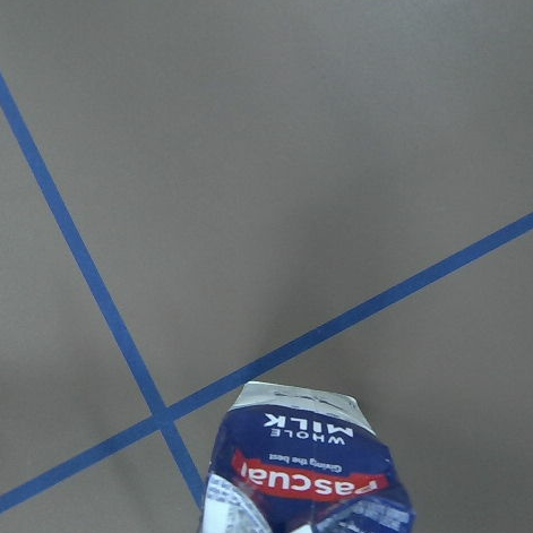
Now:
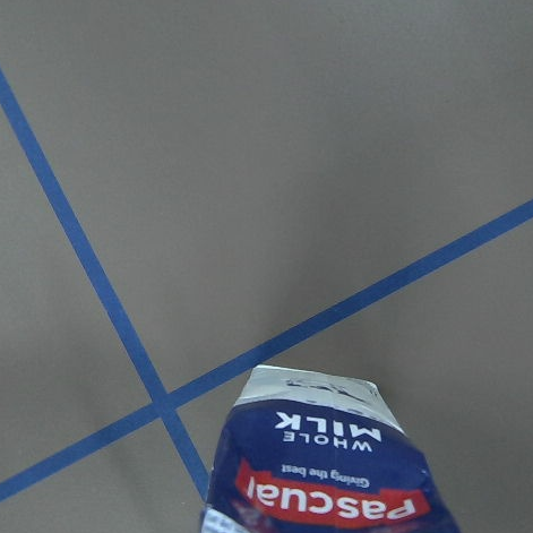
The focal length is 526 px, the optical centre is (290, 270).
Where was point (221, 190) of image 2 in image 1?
[217, 223]
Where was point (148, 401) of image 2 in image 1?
[149, 414]
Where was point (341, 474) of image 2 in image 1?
[318, 462]
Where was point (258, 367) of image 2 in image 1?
[249, 383]
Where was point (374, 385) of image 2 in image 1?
[353, 399]
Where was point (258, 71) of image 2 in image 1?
[251, 118]
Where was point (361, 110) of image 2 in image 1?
[342, 153]
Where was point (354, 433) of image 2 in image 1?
[330, 431]
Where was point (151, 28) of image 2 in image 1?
[155, 79]
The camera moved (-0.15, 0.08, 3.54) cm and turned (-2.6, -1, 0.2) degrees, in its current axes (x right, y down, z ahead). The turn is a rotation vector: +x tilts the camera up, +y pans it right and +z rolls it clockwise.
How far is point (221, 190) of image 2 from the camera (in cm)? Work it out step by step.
Match in image 1: (217, 223)
Lens distortion: small
With the camera's turn undone = (217, 223) rotated by (2.6, 1, -0.2) degrees = (226, 199)
Parallax in y = 199 - 190 = 9 px, too small to triangulate
Depth by eye ≈ 31.6 cm
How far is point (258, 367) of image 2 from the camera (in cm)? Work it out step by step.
Match in image 1: (249, 383)
Lens distortion: small
With the camera's turn undone = (249, 383) rotated by (2.6, 1, -0.2) degrees = (259, 358)
Parallax in y = 358 - 367 = -9 px, too small to triangulate
Depth by eye ≈ 30.9 cm
